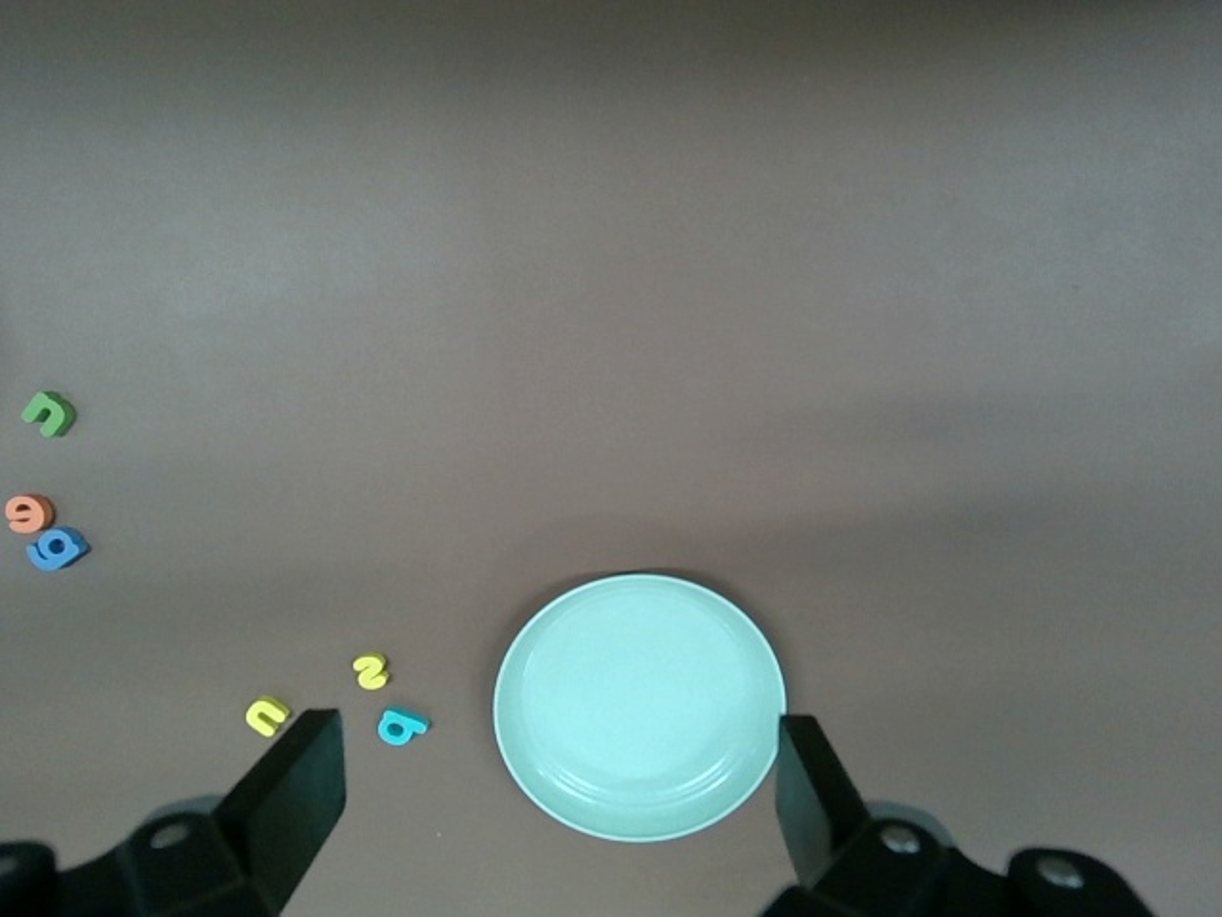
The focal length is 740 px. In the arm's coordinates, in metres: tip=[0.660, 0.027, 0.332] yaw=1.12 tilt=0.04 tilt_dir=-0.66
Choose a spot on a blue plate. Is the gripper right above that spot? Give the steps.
Blue plate: pixel (638, 702)
Spot straight below the gripper: (598, 472)
Offset right in the image ≈ 0.025 m
Offset up in the image ≈ -0.164 m
Image right, in the arm's axes = (cos(yaw), sin(yaw)) = (cos(1.12), sin(1.12)) = (0.436, 0.900)
Image up, in the arm's axes = (-sin(yaw), cos(yaw)) = (-0.900, 0.436)
Move = offset right × image right + offset up × image up = 0.025 × (0.436, 0.900) + (-0.164) × (-0.900, 0.436) = (0.159, -0.049) m
Target = tip + move = (0.660, 0.027) + (0.159, -0.049) = (0.819, -0.022) m
Length of the move = √(0.159² + (-0.049)²) = 0.166 m
Lined up (within 0.02 m)? 0.166 ≥ 0.02, so no
